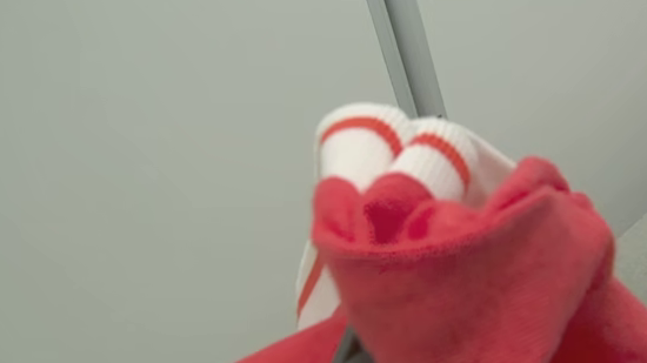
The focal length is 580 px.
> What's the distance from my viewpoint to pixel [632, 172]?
approximately 1.012 m
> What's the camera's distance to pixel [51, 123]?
approximately 0.523 m
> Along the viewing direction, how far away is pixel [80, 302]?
approximately 0.534 m
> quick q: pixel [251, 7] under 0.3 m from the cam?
no
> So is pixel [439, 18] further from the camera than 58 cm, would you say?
yes
